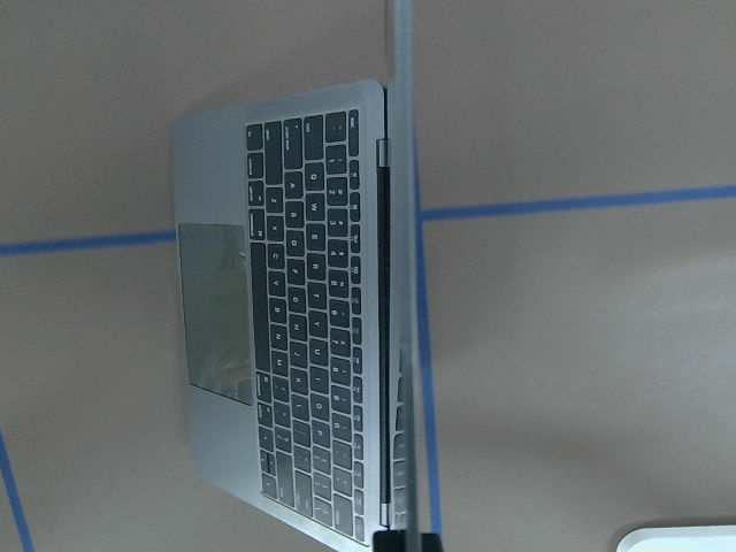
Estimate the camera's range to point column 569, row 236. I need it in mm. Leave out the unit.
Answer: 427
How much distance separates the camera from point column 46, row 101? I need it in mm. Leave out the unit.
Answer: 419
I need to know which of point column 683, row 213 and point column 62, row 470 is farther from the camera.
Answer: point column 62, row 470
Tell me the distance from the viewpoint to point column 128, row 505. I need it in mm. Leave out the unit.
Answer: 495
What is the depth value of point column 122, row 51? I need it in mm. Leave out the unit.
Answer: 409
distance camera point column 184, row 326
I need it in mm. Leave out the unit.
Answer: 456
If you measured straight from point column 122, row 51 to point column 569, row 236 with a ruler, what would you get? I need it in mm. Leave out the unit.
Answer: 377
